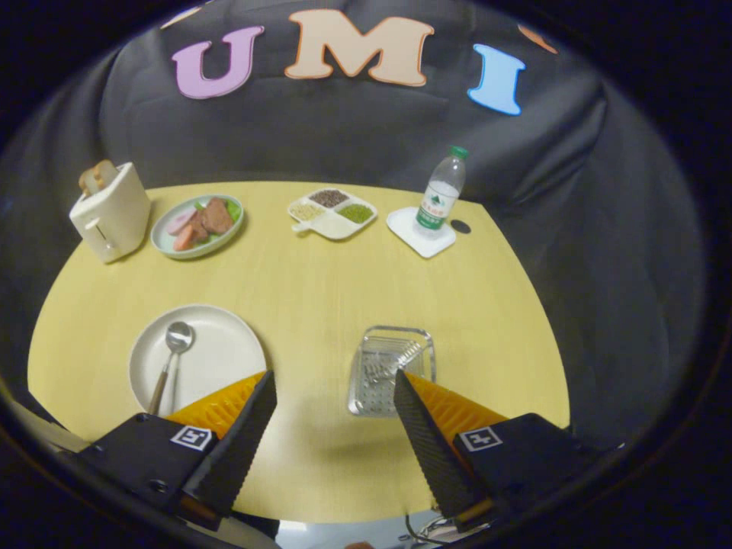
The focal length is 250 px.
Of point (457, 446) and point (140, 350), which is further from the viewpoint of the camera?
point (140, 350)

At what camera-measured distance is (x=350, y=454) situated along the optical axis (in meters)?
0.237

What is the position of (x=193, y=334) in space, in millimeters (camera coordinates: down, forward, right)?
(99, 291, -250)

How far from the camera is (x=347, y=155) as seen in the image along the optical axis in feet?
1.969

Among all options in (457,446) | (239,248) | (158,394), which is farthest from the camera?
(239,248)

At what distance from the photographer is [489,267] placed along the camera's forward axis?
49.7 cm

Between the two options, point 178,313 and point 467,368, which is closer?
point 178,313

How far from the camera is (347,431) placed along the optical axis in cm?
25.9

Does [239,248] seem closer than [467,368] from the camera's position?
No

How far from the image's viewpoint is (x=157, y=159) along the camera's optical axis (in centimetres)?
49.9

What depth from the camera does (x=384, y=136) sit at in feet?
1.825

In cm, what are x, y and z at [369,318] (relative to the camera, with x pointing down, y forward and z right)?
(7.6, 37.5, 0.6)

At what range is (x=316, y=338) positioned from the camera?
33.9 centimetres

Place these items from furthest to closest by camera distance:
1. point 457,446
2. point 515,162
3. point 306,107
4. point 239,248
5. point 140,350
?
1. point 515,162
2. point 306,107
3. point 239,248
4. point 140,350
5. point 457,446

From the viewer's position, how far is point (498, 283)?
470 mm

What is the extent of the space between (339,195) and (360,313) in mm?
335

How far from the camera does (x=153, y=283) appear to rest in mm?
337

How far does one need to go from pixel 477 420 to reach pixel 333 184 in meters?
0.656

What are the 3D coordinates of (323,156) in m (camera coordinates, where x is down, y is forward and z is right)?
(-0.368, 0.601, -0.107)

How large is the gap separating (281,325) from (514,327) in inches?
16.15

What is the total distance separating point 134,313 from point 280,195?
17.28 inches

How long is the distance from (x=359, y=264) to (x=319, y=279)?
0.266 ft

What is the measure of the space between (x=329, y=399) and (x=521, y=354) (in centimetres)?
34.1
